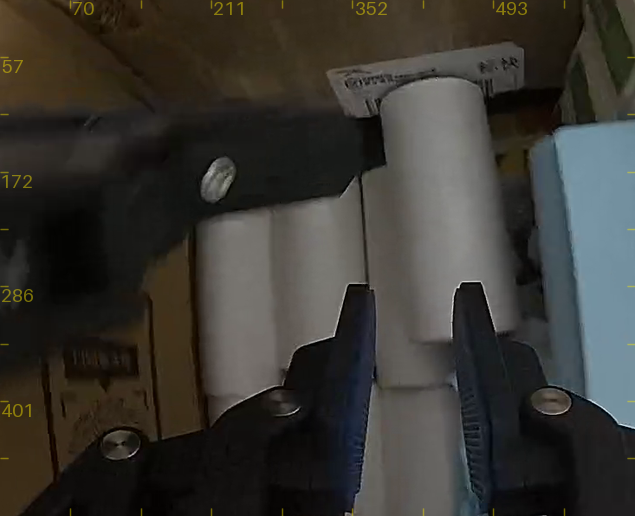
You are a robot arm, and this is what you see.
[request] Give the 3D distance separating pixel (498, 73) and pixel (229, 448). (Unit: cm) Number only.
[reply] 20.0
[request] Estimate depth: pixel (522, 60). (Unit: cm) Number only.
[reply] 20.3
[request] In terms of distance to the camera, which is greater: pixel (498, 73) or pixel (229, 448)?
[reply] pixel (498, 73)
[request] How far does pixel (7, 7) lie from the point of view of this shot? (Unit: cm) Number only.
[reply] 13.6
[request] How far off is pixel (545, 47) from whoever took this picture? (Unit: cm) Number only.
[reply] 19.5
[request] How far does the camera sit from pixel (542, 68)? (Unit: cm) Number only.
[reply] 21.0
